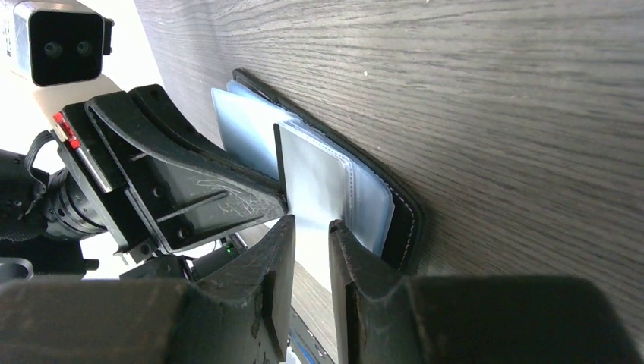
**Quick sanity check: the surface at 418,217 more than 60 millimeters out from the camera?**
Yes.

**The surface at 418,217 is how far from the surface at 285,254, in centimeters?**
4.6 centimeters.

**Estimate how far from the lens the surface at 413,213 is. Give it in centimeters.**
11.0 centimeters.

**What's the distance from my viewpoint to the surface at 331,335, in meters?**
0.256 meters.

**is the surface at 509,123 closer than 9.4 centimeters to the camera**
Yes.

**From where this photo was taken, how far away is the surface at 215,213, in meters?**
0.197 meters.

